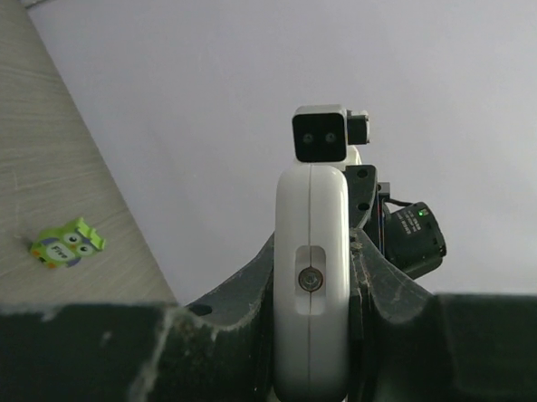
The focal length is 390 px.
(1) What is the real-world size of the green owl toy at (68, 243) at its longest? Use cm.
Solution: It's 7.4 cm long.
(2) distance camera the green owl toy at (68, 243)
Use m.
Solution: About 0.474 m from the camera.
